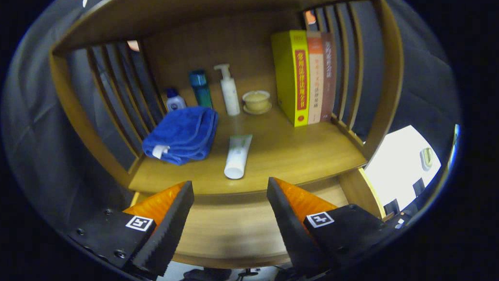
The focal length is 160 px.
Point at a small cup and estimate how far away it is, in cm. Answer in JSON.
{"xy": [256, 97], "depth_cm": 49.4}
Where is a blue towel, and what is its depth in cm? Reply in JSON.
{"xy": [185, 129], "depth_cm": 36.9}
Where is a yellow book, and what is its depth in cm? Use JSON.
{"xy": [290, 53], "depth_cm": 31.9}
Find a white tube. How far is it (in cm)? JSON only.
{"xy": [239, 140], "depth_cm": 40.5}
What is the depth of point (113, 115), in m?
0.311
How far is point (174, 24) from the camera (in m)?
0.385
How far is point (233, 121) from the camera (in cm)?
52.3
